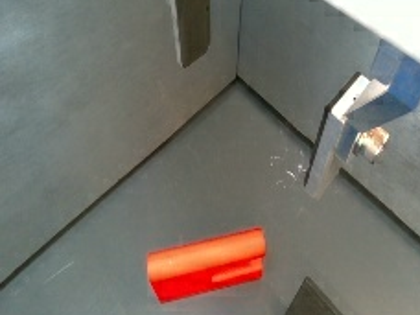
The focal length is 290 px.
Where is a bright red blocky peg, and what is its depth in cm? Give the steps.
Position in the image: (207, 264)
Opposite edges: (148, 279), (264, 252)
Size in the image = √((264 - 148)² + (279 - 252)²) = 119 px
Physical size ≈ 9.9 cm
Depth = focal length × physical size / size in the image = 290 × 9.9 / 119 = 24.1 cm
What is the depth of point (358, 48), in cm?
32.7
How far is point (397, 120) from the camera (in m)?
0.307
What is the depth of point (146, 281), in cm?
28.7
